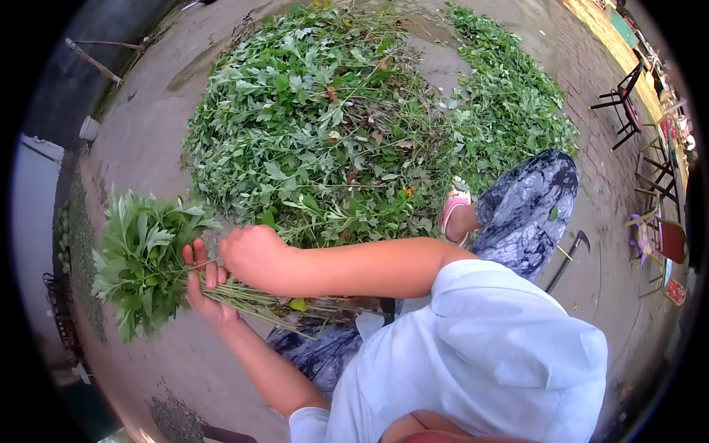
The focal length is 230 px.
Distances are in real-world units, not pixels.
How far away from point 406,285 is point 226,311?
10.03 inches

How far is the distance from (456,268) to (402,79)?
609mm

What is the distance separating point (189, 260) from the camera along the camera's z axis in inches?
9.35

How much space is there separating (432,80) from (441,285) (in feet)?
2.833

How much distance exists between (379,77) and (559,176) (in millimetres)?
457

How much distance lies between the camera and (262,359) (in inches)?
10.94

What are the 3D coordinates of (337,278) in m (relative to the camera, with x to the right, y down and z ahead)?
(-0.023, 0.067, 0.236)

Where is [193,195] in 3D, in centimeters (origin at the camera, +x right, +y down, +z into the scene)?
(-72.5, -9.1, 79.5)

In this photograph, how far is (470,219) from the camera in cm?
60.4

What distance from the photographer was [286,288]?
0.233 m

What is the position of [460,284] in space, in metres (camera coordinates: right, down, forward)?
(0.111, 0.074, 0.223)

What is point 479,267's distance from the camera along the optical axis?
228mm

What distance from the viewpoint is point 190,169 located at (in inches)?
32.57

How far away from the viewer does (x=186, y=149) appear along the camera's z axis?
0.800 m

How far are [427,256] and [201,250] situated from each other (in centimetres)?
29.2

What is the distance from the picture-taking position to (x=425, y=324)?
211 mm

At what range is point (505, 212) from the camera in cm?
38.3
